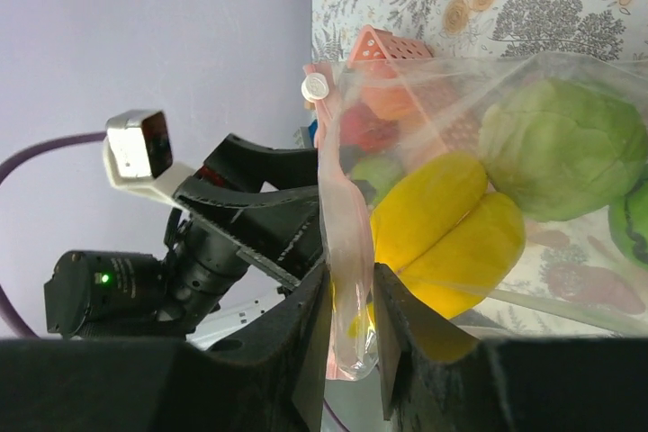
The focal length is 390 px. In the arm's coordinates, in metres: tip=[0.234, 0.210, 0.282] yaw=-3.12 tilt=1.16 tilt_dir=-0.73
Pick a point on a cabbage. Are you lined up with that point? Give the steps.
Cabbage: pixel (564, 144)
Spot straight below the gripper: (635, 212)
Error right in the image ≈ -0.026 m
Error up in the image ≈ 0.046 m
Image right, in the arm's axes = (cos(yaw), sin(yaw)) = (cos(-3.12), sin(-3.12)) = (-1.000, -0.022)
Image up, in the arm's axes = (-sin(yaw), cos(yaw)) = (0.022, -1.000)
Move = error right × image right + error up × image up = -0.026 × (-1.000, -0.022) + 0.046 × (0.022, -1.000) = (0.027, -0.045) m
Target = tip + move = (0.234, 0.210) + (0.027, -0.045) = (0.261, 0.165) m
Distance to move = √(0.027² + (-0.045)²) = 0.052 m
Lined up (within 0.02 m)? 0.052 ≥ 0.02, so no
